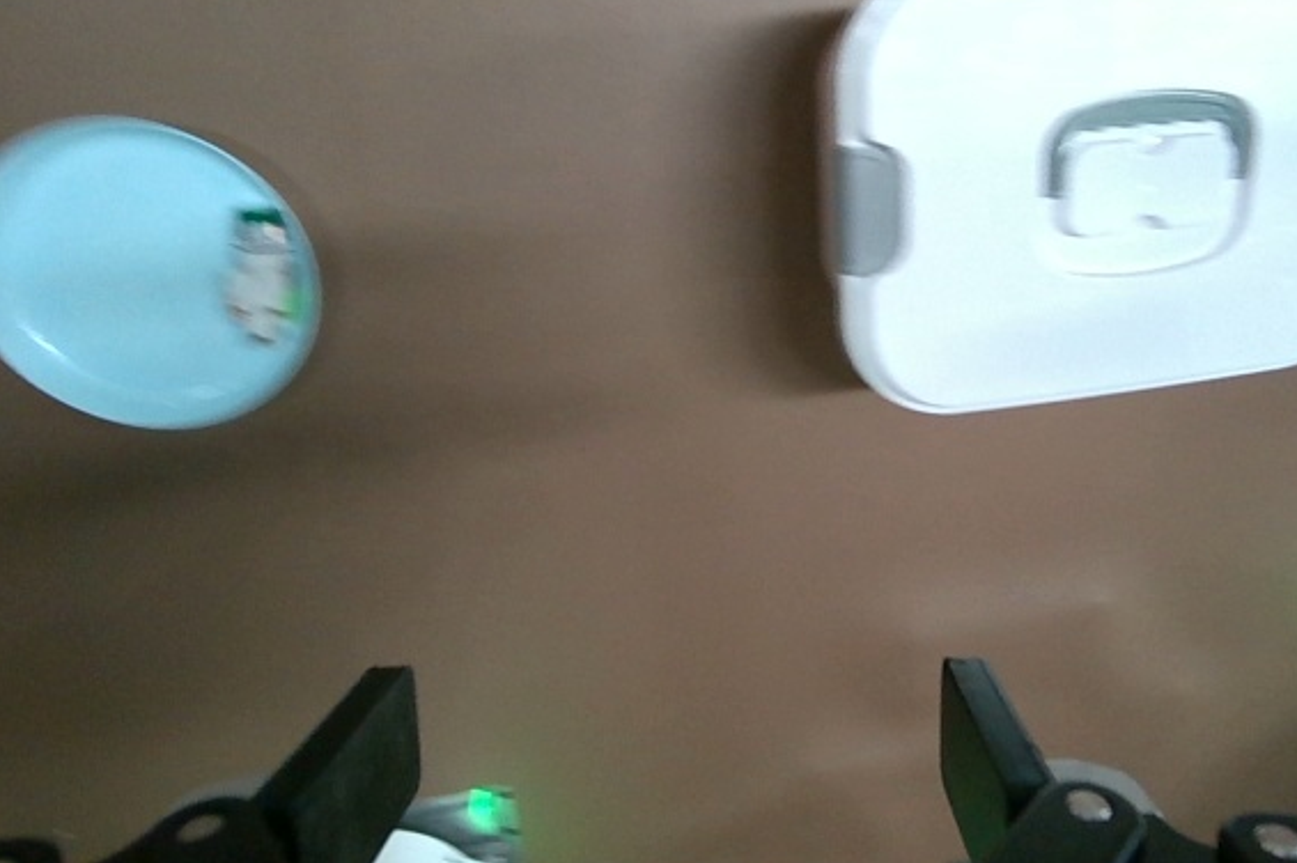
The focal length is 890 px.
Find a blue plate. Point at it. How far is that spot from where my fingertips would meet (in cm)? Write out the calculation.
Where the fingertips would meet: at (683, 683), depth ≈ 16.4 cm
Blue plate: at (159, 274), depth ≈ 53.3 cm
Forward = object depth - fingertip depth = 53.3 - 16.4 = 36.9 cm
Right of the fingertips ≈ -34.0 cm
Down from the fingertips ≈ -10.6 cm
Distance = sqrt(forward^2 + right^2 + down^2) = sqrt(36.9^2 + (-34.0)^2 + (-10.6)^2) = 51.3 cm
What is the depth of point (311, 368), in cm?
57.1
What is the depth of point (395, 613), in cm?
63.6
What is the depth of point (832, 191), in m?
0.461
